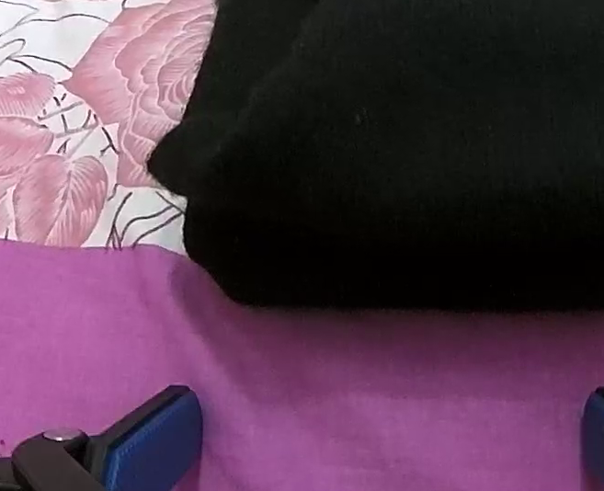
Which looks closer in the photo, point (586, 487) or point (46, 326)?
point (586, 487)

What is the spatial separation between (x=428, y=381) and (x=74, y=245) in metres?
0.103

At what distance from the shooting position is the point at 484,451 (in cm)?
14.4

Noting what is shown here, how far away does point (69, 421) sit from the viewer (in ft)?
0.512

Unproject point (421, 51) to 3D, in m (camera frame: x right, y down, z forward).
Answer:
(0.023, -0.039, 0.132)

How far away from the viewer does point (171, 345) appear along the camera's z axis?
0.167 meters

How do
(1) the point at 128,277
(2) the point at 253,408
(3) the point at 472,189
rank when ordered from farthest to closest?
(1) the point at 128,277 → (2) the point at 253,408 → (3) the point at 472,189

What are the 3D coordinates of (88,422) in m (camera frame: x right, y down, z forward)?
(-0.052, 0.042, 0.156)

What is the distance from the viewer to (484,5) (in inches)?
5.42

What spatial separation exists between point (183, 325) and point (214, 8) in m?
0.131

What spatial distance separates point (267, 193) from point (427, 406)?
6.1 centimetres

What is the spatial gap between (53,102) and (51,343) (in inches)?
3.66

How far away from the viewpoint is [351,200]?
0.427 ft

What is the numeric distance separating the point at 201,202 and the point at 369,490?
0.071m

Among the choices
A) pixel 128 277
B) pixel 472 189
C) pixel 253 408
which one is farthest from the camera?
pixel 128 277

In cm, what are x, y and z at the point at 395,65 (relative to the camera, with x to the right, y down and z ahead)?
(1.8, -3.5, 13.0)

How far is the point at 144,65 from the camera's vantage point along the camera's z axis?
0.748 ft

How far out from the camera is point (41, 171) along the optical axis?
8.00 inches

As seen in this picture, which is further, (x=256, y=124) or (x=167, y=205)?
(x=167, y=205)

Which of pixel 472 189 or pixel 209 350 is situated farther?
pixel 209 350

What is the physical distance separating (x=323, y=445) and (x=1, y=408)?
0.081 metres

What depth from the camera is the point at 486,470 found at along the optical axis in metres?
0.142

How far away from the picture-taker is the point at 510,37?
13.3 centimetres
